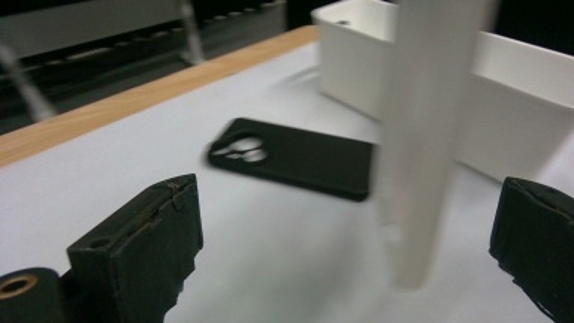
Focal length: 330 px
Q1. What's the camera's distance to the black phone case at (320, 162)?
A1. About 310 mm.

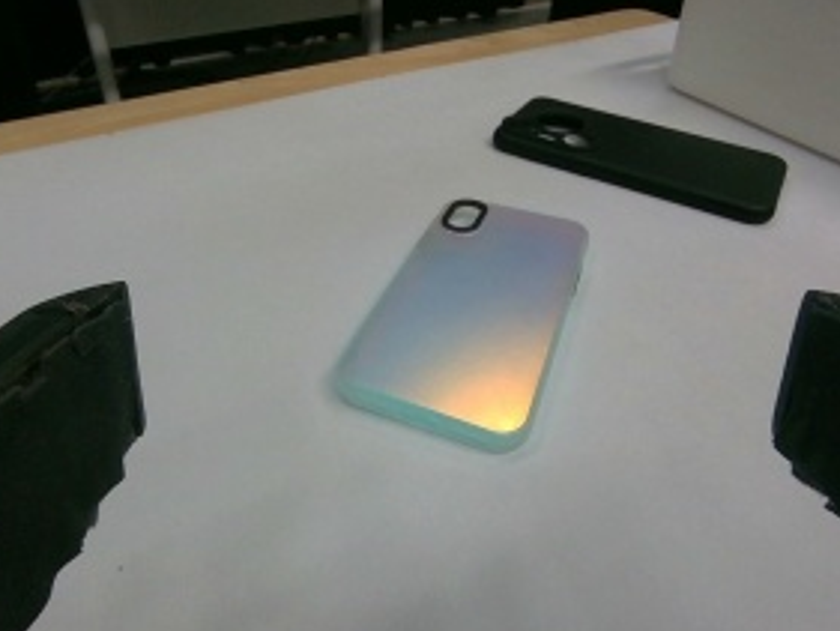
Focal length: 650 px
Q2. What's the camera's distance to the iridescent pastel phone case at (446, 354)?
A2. About 254 mm.

